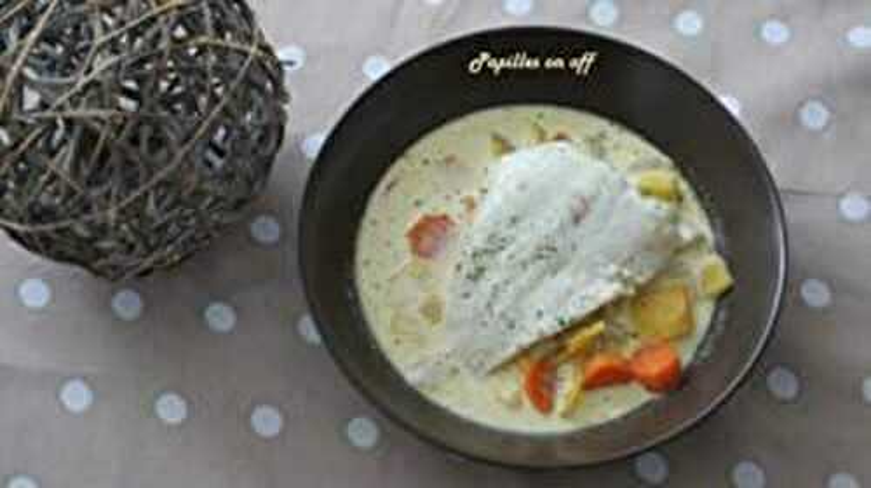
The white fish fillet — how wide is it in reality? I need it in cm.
7.6

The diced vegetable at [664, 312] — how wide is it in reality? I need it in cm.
2.3

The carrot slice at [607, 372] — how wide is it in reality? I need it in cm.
2.0

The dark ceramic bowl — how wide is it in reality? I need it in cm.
22.1

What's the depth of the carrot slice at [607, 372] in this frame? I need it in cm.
103.9

